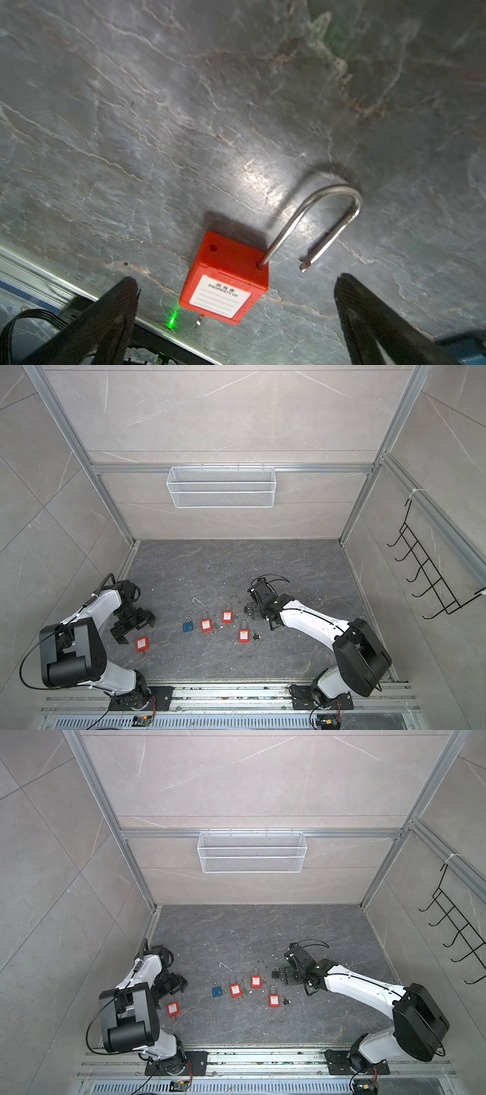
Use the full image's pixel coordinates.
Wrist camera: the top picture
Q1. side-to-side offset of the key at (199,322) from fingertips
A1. left by 3.1 cm

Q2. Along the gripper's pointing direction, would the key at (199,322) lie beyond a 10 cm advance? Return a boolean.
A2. false

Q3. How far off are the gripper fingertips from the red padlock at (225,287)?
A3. 1.3 cm

